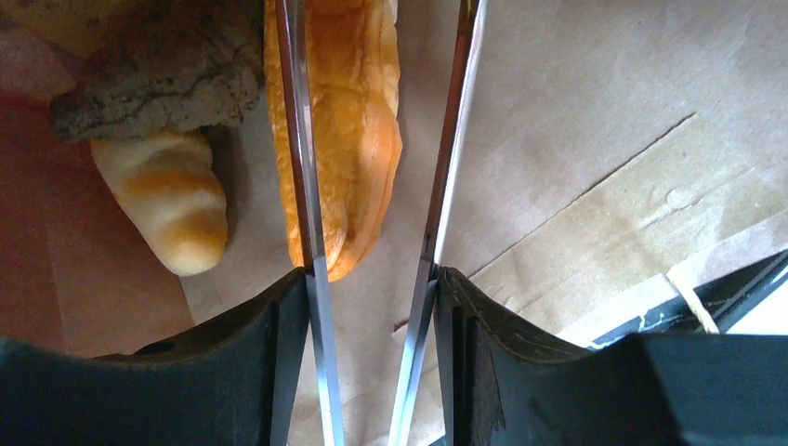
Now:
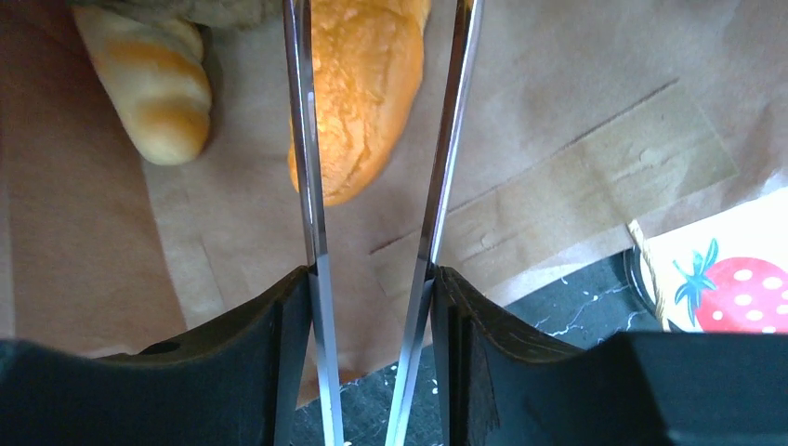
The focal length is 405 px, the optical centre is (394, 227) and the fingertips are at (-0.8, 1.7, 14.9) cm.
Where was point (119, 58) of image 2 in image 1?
[137, 191]
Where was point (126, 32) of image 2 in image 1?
[139, 166]
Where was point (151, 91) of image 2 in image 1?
[170, 214]
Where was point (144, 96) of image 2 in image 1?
[164, 220]
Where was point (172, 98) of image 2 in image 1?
[189, 215]
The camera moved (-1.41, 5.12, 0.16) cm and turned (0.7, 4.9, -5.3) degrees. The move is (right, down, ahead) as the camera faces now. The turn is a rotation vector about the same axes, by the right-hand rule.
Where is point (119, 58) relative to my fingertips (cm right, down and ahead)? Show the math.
Match in image 1: (137, 191)
Lens distortion: small
Corrected for the turn = (137, 191) rotated by (-0.7, -4.9, 5.3) degrees = (91, 167)
Parallax in y = 167 - 58 = 109 px
Pixels from centre = 167 - 227 = -60 px
Depth = (focal length · move down - pixels from centre · move ahead) / parallax = (405 · 5.12 - (-60) · 0.16) / 109 = (2073.6 - (-9.6)) / 109 = 2083.2 / 109 = 19.1 cm
Right of the camera ≈ -13.2 cm
Down from the camera ≈ -8.1 cm
From the fingertips = (right, down, depth) - fingertips = (-13.2, -8.1, 19.1) - (-0.8, 1.7, 14.9) = (-12.4, -9.8, 4.2) cm
If I closed now, would that point be between the fingertips? no
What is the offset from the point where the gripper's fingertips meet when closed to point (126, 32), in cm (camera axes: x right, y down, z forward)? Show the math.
Match in image 1: (139, 166)
Lens distortion: small
Corrected for the turn = (139, 166) rotated by (-0.7, -4.9, 5.3) degrees = (96, 141)
Parallax in y = 141 - 32 = 109 px
Pixels from centre = 141 - 227 = -86 px
Depth = (focal length · move down - pixels from centre · move ahead) / parallax = (405 · 5.12 - (-86) · 0.16) / 109 = (2073.6 - (-13.76)) / 109 = 2087.36 / 109 = 19.2 cm
Right of the camera ≈ -12.9 cm
Down from the camera ≈ -9.3 cm
From the fingertips = (right, down, depth) - fingertips = (-12.9, -9.3, 19.2) - (-0.8, 1.7, 14.9) = (-12.1, -11.0, 4.3) cm
If I closed now, would that point be between the fingertips? no
